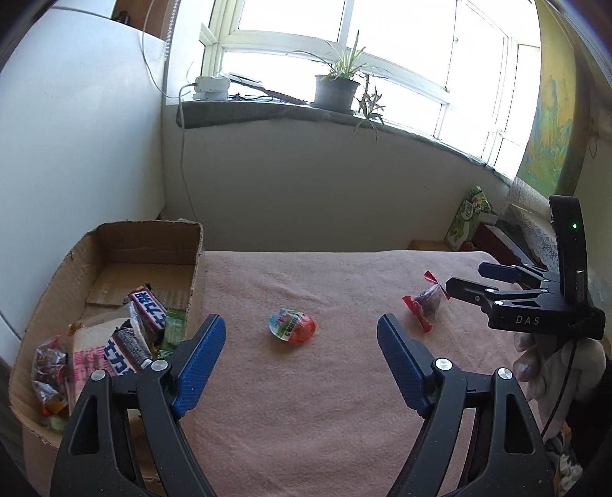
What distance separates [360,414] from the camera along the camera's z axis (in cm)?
16.6

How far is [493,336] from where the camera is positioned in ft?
0.796

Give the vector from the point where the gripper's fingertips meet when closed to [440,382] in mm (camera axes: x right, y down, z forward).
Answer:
(48, 10, -69)

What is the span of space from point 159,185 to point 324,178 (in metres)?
0.501

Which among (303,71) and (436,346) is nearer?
(436,346)

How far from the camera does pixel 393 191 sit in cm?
77.1

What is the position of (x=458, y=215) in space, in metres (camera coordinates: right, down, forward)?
(0.720, -0.178, 0.896)

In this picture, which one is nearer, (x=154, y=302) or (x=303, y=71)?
(x=154, y=302)

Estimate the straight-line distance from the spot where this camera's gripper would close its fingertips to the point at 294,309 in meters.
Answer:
0.127

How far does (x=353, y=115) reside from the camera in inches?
25.10

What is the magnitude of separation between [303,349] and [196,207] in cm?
60.0

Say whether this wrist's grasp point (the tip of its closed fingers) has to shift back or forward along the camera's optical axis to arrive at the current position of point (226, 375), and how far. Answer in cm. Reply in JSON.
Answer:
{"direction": "forward", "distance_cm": 5.0}

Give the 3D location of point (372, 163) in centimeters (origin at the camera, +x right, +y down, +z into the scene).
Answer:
(22.8, -29.1, 69.5)

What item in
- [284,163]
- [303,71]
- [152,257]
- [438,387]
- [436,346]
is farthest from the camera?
[303,71]

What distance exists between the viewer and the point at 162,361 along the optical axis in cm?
7.1

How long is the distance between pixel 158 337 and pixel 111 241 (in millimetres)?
161

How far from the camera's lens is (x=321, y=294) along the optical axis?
0.914 ft

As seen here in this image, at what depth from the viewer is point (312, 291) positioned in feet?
0.918

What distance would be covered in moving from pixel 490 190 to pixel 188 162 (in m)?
1.275

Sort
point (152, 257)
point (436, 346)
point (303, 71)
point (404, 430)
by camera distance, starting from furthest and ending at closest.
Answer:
point (303, 71)
point (152, 257)
point (436, 346)
point (404, 430)

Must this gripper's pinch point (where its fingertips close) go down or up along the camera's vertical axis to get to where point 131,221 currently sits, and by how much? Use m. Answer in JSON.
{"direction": "up", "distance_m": 0.074}

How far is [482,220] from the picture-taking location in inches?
31.54

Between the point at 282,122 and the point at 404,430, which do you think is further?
the point at 282,122

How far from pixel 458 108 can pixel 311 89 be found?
1183 mm

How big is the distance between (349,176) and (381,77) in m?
1.028

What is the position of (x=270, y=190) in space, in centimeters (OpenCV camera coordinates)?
(-9.3, -19.0, 68.5)

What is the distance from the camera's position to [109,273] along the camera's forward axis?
230 mm
